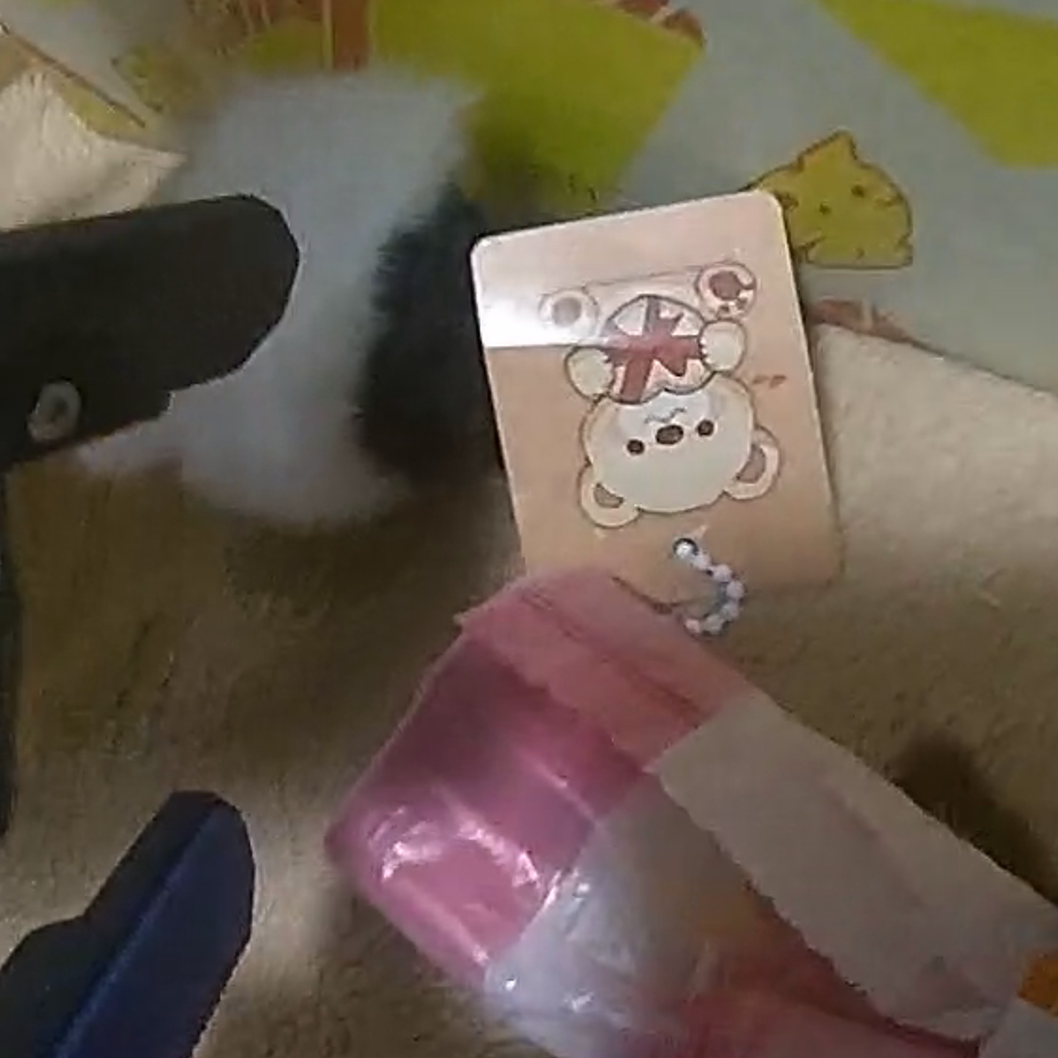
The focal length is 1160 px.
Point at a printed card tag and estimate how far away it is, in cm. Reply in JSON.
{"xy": [652, 388], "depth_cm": 14.2}
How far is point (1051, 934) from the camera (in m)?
0.106
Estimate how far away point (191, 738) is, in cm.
14.9
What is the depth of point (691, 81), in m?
0.133
